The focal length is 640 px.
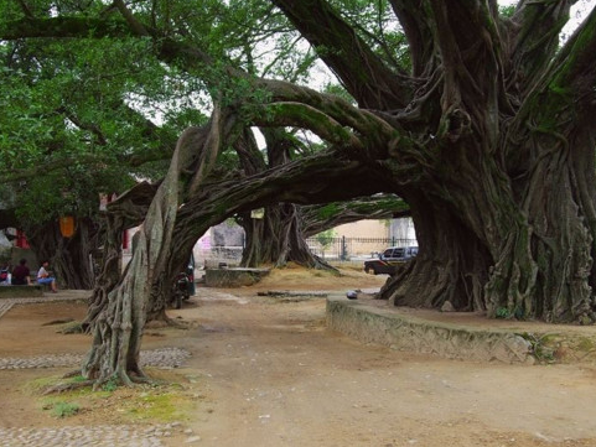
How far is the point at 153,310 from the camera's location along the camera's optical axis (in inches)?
500

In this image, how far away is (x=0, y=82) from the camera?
7.85m

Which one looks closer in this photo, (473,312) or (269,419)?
(269,419)

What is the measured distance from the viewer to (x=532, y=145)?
1074cm

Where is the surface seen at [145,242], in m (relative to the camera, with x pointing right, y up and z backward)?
(-1.79, -0.22, -7.44)

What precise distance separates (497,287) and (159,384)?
228 inches

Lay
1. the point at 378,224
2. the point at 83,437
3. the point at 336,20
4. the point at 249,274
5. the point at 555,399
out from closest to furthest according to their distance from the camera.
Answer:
the point at 83,437 < the point at 555,399 < the point at 336,20 < the point at 249,274 < the point at 378,224

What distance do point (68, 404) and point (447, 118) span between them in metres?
7.03

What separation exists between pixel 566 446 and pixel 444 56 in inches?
256

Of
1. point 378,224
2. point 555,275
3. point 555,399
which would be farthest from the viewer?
point 378,224

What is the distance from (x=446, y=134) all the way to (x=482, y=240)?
2048 millimetres

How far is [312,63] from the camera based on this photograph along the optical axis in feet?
63.9

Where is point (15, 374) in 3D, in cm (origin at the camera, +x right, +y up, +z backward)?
(-357, -191, -791)

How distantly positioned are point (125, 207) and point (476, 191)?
6228mm

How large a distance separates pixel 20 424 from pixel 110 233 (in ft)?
22.1

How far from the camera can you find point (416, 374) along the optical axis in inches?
315

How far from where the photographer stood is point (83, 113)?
1011cm

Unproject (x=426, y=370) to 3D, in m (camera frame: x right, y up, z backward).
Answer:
(1.65, -1.89, -8.23)

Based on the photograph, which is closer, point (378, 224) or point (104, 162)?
point (104, 162)

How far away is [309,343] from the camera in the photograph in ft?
36.0

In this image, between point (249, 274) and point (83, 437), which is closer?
point (83, 437)

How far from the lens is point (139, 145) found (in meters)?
12.3

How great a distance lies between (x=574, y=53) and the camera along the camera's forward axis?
955 centimetres
